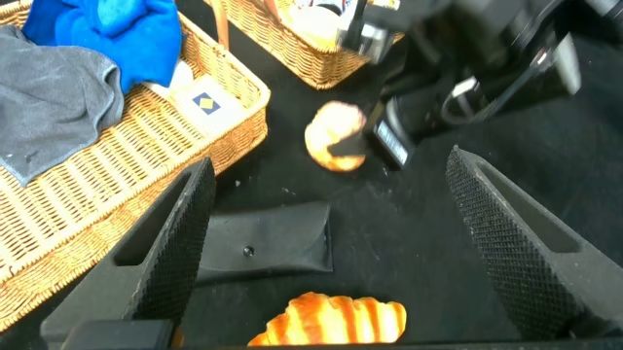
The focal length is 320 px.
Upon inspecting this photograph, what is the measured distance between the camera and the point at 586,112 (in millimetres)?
484

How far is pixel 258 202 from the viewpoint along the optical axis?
351 millimetres

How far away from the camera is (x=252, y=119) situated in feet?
1.146

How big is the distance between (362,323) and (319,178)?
16.6 cm

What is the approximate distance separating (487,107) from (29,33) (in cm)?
53.3

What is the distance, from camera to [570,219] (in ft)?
1.263

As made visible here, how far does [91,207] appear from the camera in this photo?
0.319 meters

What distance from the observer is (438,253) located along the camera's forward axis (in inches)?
13.52

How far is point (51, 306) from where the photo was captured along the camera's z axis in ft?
0.916

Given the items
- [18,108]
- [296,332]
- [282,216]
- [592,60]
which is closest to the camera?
[296,332]

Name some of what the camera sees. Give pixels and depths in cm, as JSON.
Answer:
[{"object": "case", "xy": [263, 250], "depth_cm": 29.4}, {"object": "puff", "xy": [335, 136], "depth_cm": 33.4}]

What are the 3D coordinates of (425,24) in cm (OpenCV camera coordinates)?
(8.1, -10.0, 20.9)

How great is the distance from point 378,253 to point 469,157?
0.805 ft

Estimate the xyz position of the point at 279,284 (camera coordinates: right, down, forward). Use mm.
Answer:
(-25, 109, 309)

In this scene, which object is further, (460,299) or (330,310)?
(460,299)

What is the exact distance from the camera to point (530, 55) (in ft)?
0.644

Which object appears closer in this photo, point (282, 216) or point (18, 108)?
point (282, 216)

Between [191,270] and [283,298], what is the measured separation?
0.736 ft
